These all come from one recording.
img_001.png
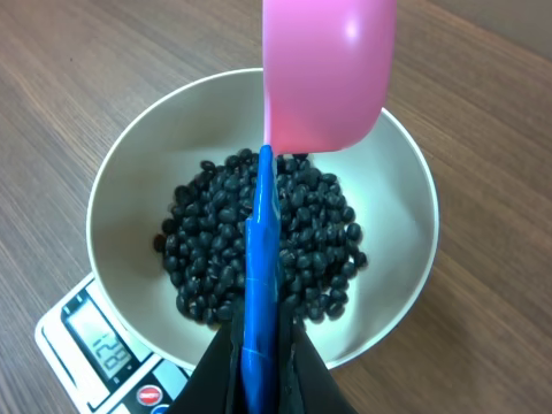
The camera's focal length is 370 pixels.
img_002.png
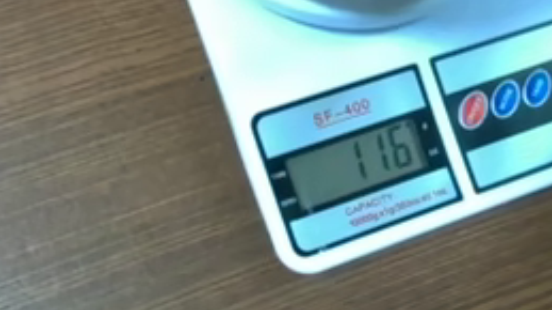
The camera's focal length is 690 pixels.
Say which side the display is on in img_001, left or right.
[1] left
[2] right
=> 1
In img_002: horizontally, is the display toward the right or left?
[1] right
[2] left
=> 1
